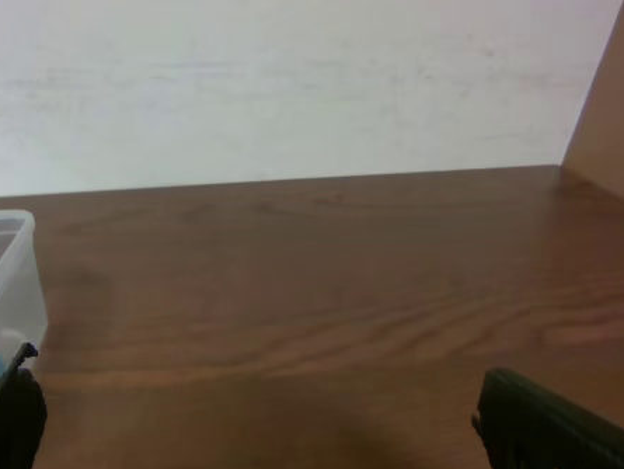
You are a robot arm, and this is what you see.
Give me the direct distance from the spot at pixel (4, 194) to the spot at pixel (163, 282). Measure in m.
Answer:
roughly 0.309 m
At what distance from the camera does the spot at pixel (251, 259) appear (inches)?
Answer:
Somewhere near 18.0 in.
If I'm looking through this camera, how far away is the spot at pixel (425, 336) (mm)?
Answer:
Approximately 373 mm.
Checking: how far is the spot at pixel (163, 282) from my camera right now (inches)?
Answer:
Looks like 16.2 in.
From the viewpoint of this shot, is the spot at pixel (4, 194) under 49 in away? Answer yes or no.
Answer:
yes
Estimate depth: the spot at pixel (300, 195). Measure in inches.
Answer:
Around 23.2 in.
